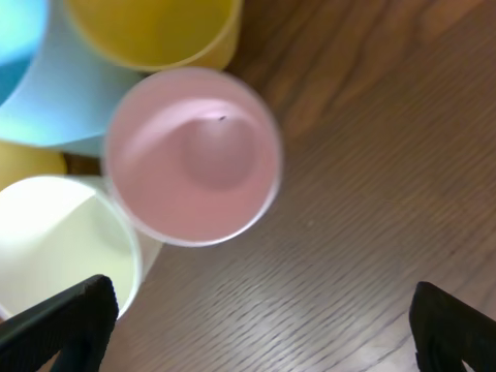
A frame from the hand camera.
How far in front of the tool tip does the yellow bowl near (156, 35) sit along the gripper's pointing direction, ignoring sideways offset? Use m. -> 0.16 m
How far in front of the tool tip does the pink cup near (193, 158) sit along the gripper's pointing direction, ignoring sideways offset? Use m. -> 0.13 m
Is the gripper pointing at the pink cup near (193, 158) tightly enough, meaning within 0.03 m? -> Nope
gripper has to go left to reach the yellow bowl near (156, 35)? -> Yep
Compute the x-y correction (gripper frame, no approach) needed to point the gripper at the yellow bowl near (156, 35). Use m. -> 0.07 m left, 0.07 m up
